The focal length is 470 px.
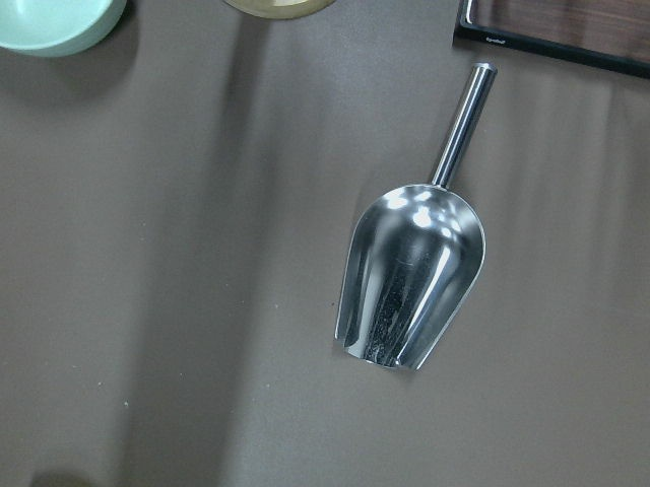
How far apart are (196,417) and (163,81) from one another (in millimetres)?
274

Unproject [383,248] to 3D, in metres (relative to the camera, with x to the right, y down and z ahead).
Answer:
(0.044, 0.005, 0.358)

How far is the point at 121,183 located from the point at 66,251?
0.229 ft

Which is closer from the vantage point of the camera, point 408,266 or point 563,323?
point 408,266

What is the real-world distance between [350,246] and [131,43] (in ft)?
0.81

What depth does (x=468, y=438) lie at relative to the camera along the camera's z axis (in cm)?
37.8

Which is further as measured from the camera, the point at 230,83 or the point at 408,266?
the point at 230,83

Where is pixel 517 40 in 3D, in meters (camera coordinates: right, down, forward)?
(0.157, -0.166, 0.384)

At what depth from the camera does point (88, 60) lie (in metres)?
0.38

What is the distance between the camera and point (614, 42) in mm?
388

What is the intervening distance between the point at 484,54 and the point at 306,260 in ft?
0.75

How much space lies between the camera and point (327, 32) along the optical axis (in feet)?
1.28

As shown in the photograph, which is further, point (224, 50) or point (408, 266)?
point (224, 50)

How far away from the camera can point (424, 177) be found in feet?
1.27

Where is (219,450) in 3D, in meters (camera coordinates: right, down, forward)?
(-0.085, 0.167, 0.374)

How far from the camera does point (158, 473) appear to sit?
14.65 inches

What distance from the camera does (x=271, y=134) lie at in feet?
1.27

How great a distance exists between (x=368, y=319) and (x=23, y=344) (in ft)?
0.90

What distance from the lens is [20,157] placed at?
1.247 feet

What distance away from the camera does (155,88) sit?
1.264 feet

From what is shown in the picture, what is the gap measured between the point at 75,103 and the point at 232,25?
143 millimetres
